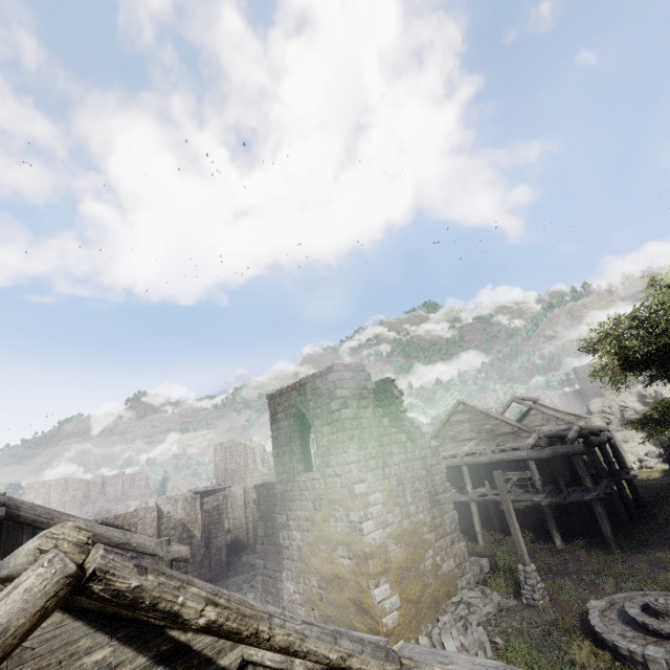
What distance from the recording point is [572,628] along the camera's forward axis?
11148 millimetres

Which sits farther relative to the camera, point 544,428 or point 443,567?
point 544,428

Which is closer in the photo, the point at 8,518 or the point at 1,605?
the point at 1,605

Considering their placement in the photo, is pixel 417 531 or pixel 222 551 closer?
pixel 417 531

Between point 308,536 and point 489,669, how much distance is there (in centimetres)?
1094

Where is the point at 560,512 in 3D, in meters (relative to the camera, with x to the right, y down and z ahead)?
(13.23, 10.40, 19.64)

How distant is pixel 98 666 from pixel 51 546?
5.37m

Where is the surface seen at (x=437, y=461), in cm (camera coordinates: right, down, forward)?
(497, 614, 1631)

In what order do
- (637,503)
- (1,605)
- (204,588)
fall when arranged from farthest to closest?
(637,503) → (204,588) → (1,605)

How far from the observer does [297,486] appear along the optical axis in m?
15.5

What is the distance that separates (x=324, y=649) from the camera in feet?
15.0

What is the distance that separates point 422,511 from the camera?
1446 centimetres

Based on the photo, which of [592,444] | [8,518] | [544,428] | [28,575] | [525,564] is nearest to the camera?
[28,575]

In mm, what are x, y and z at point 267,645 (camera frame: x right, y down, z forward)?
(-828, 3808, 4109)

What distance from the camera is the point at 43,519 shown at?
1073 cm

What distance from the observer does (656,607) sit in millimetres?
9695

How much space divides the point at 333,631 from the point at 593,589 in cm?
1423

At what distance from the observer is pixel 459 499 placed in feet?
71.6

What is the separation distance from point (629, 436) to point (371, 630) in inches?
1483

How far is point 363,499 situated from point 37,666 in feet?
30.6

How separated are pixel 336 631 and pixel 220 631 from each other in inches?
79.0

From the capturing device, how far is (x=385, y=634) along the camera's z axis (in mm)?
11266

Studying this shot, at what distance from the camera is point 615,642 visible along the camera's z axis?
30.4 ft
